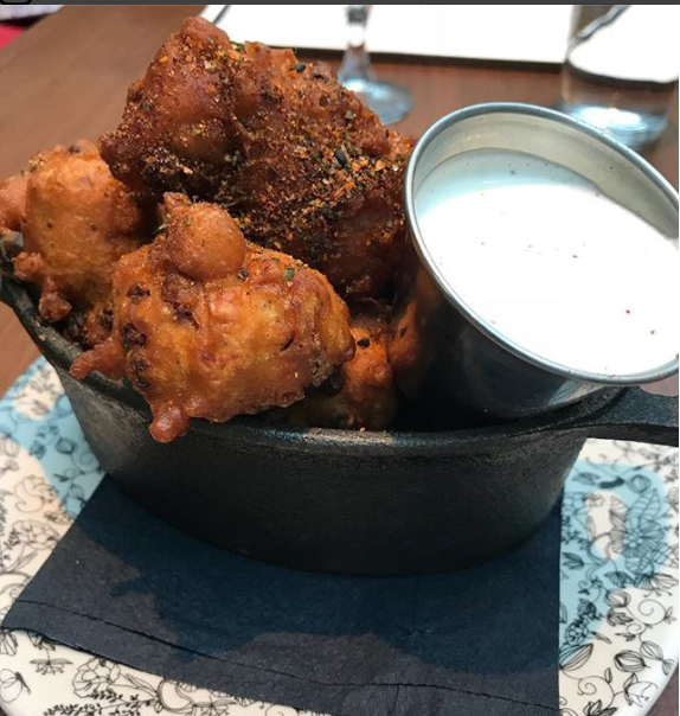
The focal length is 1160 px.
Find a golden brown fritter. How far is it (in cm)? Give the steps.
Position in the image: (269, 153)
Opposite edges: (143, 77), (402, 234)
Size in the image = √((402 − 143)² + (234 − 77)²) = 303 px
Physical size ≈ 6.0 cm
Depth = focal length × physical size ÷ size in the image = 1160 × 6.0 ÷ 303 = 23.0 cm
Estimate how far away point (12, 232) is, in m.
0.253
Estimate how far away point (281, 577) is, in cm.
26.0
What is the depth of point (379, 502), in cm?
24.0
